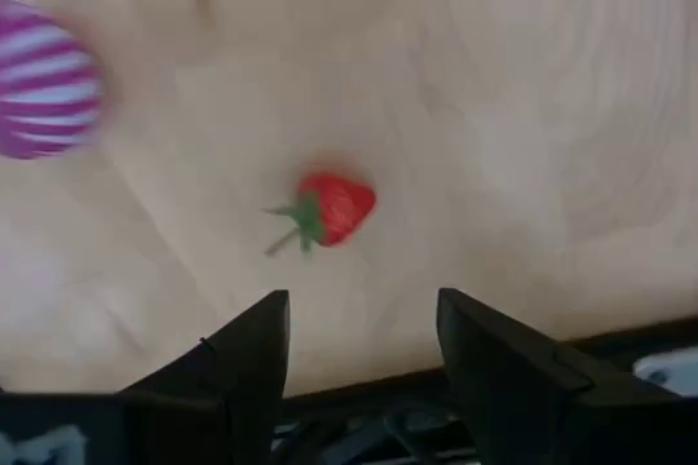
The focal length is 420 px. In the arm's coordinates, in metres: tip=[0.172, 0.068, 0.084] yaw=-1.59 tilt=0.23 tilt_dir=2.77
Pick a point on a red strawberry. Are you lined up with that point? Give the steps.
Red strawberry: pixel (330, 208)
Going straight down, the gripper lands at: (362, 160)
Gap right in the picture ≈ -0.013 m
Gap up in the picture ≈ -0.011 m
Picture right, in the arm's axes = (cos(yaw), sin(yaw)) = (cos(-1.59), sin(-1.59)) = (-0.019, -1.000)
Picture up, in the arm's axes = (-sin(yaw), cos(yaw)) = (1.000, -0.019)
Move = gap right × picture right + gap up × picture up = -0.013 × (-0.019, -1.000) + (-0.011) × (1.000, -0.019) = (-0.011, 0.013) m
Goal = tip + move = (0.172, 0.068) + (-0.011, 0.013) = (0.161, 0.081) m
Length of the move = √((-0.011)² + 0.013²) = 0.017 m
Lined up (within 0.02 m)? 0.017 < 0.02, so yes
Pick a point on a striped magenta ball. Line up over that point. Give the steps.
Striped magenta ball: pixel (14, 79)
Going straight down, the gripper lands at: (362, 160)
Gap right in the picture ≈ -0.119 m
Gap up in the picture ≈ 0.042 m
Picture right, in the arm's axes = (cos(yaw), sin(yaw)) = (cos(-1.59), sin(-1.59)) = (-0.019, -1.000)
Picture up, in the arm's axes = (-sin(yaw), cos(yaw)) = (1.000, -0.019)
Move = gap right × picture right + gap up × picture up = -0.119 × (-0.019, -1.000) + 0.042 × (1.000, -0.019) = (0.044, 0.118) m
Goal = tip + move = (0.172, 0.068) + (0.044, 0.118) = (0.216, 0.186) m
Length of the move = √(0.044² + 0.118²) = 0.126 m
Already lined up (within 0.02 m)? 0.126 ≥ 0.02, so no
